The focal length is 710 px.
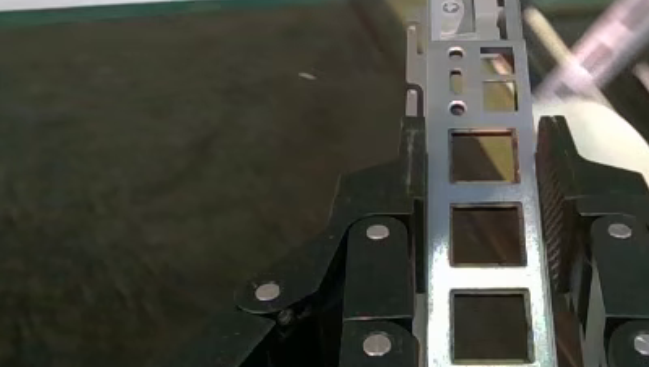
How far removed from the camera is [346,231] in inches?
4.90

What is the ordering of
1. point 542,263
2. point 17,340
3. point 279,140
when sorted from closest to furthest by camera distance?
point 542,263, point 17,340, point 279,140

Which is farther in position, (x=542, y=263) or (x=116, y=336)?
(x=116, y=336)

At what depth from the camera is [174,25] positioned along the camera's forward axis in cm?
34.6

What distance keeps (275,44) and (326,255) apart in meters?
0.255

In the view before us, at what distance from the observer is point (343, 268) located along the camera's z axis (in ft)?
0.397

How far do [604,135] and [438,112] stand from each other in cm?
35.7

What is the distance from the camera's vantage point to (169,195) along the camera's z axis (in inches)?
11.69

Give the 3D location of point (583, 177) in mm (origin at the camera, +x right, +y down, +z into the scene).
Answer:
(51, -1, 133)

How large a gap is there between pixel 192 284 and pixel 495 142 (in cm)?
15.2

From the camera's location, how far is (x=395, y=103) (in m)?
0.365

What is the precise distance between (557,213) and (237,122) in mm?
210

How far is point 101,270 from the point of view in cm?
27.4

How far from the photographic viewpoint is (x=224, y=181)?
1.011 feet

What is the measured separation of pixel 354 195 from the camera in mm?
133

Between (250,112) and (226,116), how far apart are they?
0.012 metres

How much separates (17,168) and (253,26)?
13.3cm

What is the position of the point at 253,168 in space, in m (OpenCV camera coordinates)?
(-0.029, -0.007, 0.316)

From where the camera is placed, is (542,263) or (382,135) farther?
(382,135)

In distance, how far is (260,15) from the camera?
367 mm

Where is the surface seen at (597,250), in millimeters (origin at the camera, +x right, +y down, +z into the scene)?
(44, 11, 110)

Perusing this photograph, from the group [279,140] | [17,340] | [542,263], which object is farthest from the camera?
[279,140]
